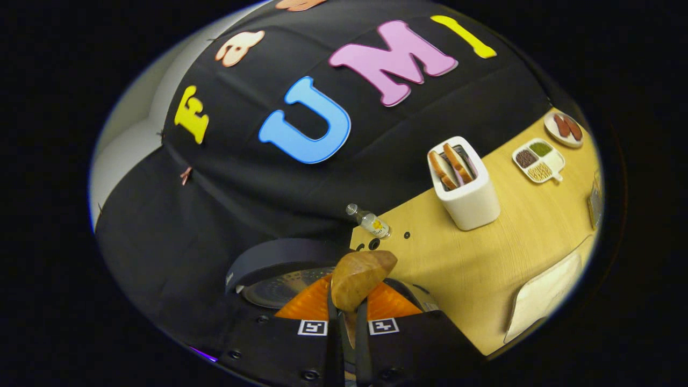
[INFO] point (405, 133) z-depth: 51 cm
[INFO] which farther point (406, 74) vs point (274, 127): point (274, 127)
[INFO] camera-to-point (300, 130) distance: 53 cm
